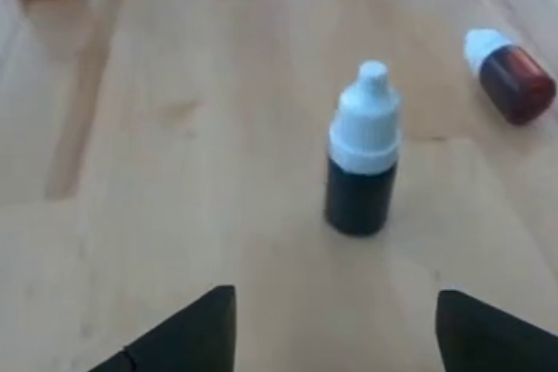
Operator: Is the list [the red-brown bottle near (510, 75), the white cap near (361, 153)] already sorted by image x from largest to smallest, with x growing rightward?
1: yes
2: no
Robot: 1
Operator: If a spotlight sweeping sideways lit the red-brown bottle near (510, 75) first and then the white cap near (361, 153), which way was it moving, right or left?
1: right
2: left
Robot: 2
